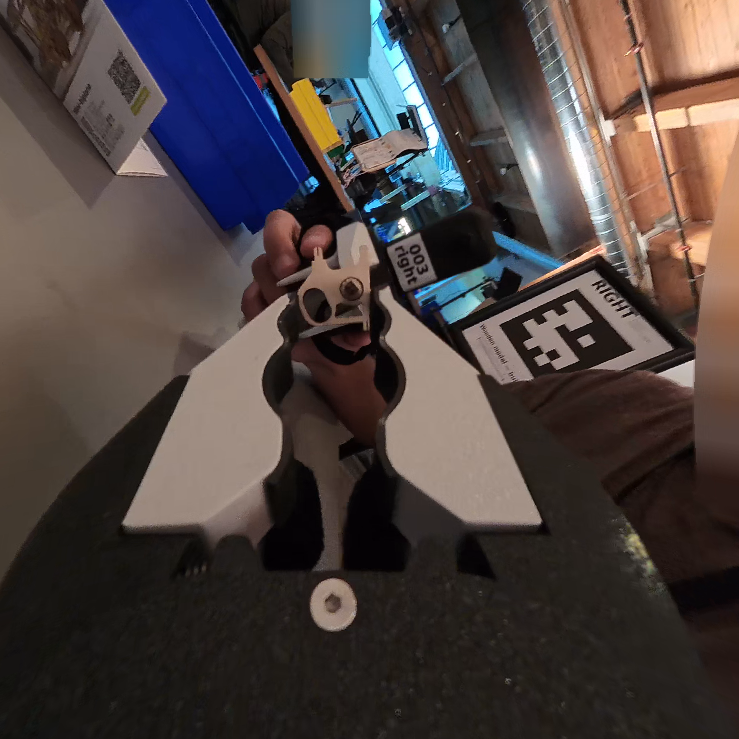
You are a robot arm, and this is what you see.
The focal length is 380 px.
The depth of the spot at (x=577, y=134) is 3.4 m.
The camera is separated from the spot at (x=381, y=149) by 2.5 m.
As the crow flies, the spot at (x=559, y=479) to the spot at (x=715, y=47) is 4.2 m.
